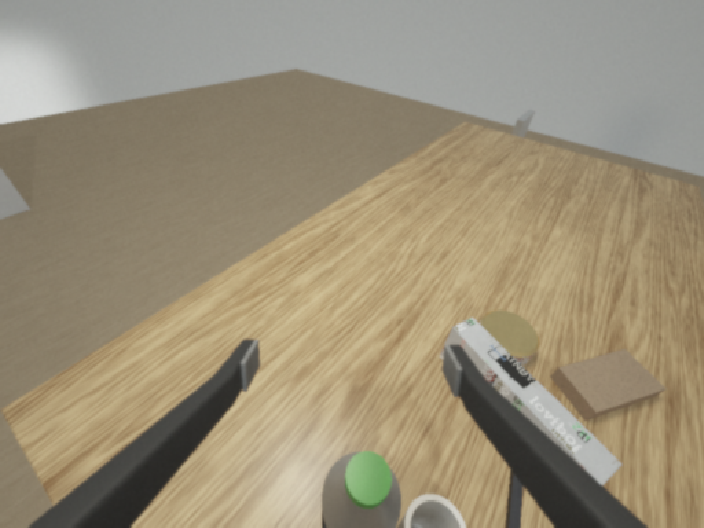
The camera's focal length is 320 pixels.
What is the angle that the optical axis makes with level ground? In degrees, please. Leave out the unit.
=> 42
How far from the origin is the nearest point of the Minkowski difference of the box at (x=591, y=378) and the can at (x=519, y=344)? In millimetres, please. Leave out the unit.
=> 33
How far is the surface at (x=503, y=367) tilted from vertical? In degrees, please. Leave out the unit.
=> 89
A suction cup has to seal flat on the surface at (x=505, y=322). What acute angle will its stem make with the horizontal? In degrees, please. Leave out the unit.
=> 90
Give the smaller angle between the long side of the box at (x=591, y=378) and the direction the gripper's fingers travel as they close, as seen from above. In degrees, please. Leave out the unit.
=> 18
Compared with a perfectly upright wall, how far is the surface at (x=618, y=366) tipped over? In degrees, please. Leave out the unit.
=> 90
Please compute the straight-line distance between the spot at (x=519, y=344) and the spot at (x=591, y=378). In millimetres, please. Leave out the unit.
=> 99
